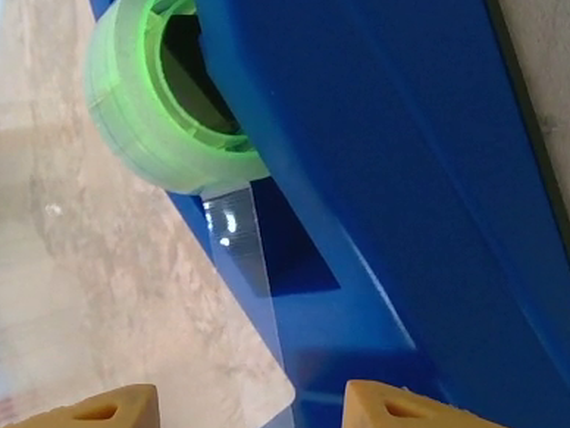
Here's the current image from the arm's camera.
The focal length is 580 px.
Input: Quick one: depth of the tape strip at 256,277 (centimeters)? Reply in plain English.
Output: The tape strip at 256,277 has a depth from the camera of 11.8 cm.
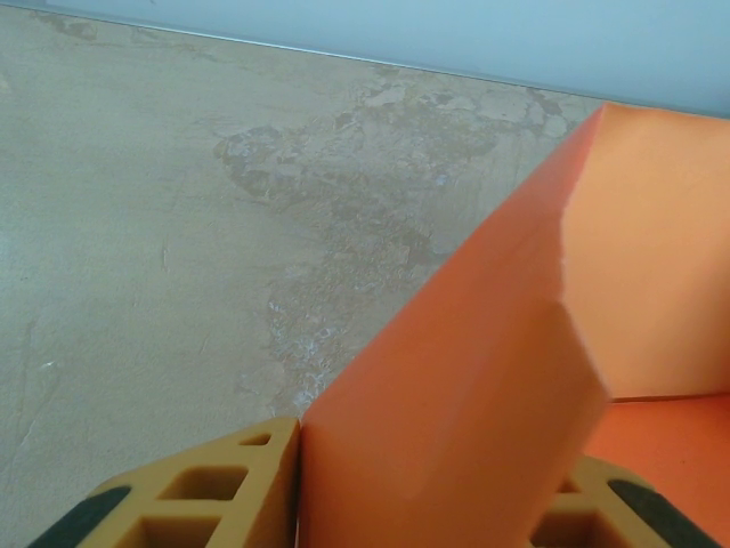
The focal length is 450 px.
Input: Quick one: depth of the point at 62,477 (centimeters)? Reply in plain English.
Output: The point at 62,477 has a depth from the camera of 19.8 cm.
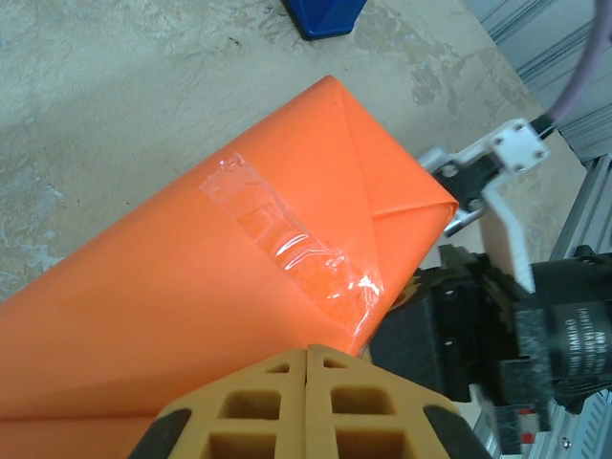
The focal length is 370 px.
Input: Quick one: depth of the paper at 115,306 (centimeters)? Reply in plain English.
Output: The paper at 115,306 has a depth from the camera of 8.4 cm.
